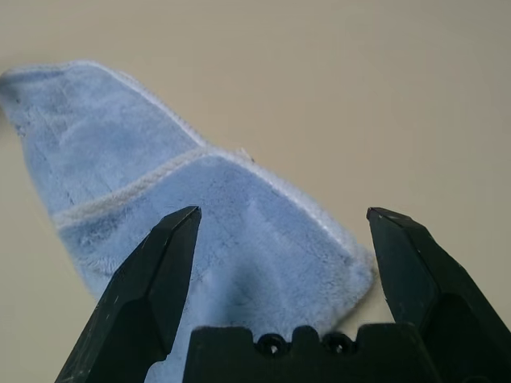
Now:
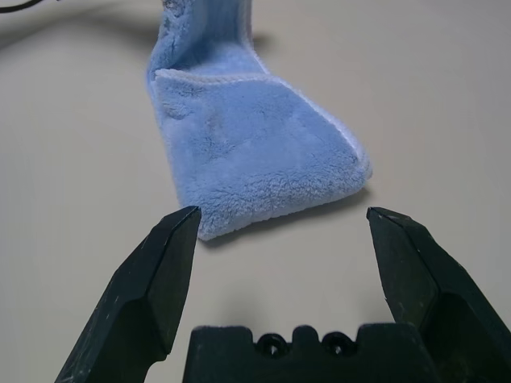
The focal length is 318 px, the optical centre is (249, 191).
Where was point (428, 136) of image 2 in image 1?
[334, 126]
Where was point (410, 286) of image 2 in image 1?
on the gripper
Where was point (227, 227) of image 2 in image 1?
hidden
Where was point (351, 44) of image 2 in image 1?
[234, 40]
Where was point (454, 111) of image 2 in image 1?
[355, 86]
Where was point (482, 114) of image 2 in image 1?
[383, 79]
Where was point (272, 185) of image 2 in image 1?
hidden
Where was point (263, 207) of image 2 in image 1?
hidden
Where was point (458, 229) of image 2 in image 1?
hidden
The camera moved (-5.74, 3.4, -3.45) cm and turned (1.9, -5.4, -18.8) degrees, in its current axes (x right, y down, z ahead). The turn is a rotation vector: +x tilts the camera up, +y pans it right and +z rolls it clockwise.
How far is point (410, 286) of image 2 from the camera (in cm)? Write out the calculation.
In image 1: it moves with the camera, so can't triangulate
Depth ≈ 8.8 cm
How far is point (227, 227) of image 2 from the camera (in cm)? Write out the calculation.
In image 1: hidden, so can't triangulate
Depth ≈ 19.4 cm
